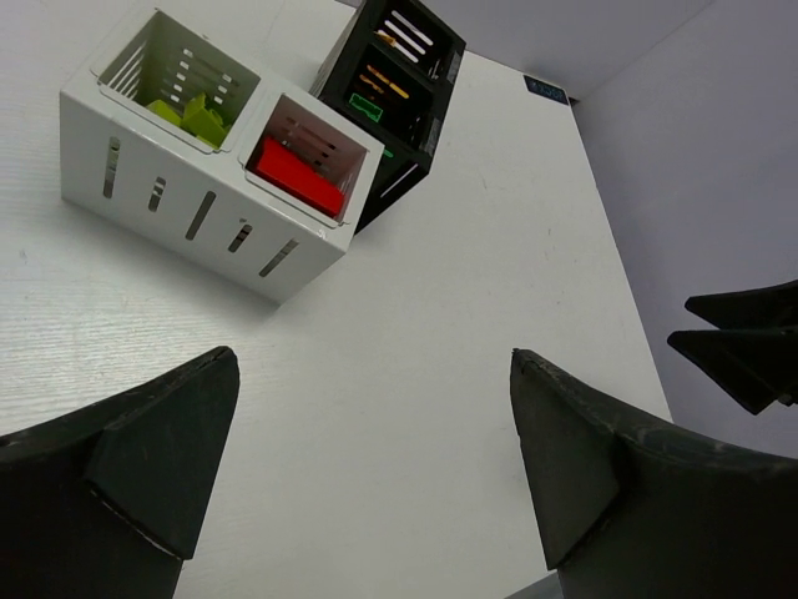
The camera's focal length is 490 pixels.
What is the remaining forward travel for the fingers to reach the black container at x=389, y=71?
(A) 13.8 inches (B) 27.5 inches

(A)

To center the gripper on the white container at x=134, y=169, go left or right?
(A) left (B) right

(A)

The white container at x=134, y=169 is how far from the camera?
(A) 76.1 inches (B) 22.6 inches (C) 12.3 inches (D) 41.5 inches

(C)

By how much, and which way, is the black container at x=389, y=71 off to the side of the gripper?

right 0.1 inches

